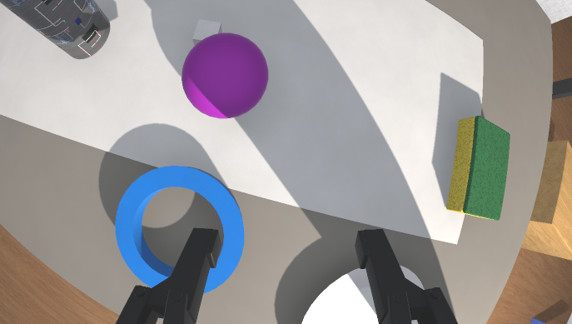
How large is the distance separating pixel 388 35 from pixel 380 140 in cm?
12.0

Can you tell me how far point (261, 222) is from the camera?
23.7cm

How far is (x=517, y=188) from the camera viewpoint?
30.4 cm

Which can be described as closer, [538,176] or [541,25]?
[538,176]

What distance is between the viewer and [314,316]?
0.227 metres

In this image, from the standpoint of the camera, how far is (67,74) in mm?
203

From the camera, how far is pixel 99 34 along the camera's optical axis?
0.631ft

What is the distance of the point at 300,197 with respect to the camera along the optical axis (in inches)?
9.52

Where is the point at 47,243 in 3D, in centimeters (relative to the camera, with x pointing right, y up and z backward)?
(-24.4, -8.1, -19.5)

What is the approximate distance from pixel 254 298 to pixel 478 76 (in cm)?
37.9

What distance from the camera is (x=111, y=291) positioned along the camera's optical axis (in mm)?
208

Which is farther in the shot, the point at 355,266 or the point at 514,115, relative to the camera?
the point at 514,115

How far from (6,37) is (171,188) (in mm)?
302

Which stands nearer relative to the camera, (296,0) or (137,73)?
(137,73)

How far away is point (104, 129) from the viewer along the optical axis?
21.1 cm

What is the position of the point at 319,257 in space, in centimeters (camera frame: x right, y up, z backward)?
(3.1, -9.0, -24.5)

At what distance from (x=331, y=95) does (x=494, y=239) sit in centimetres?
30.0
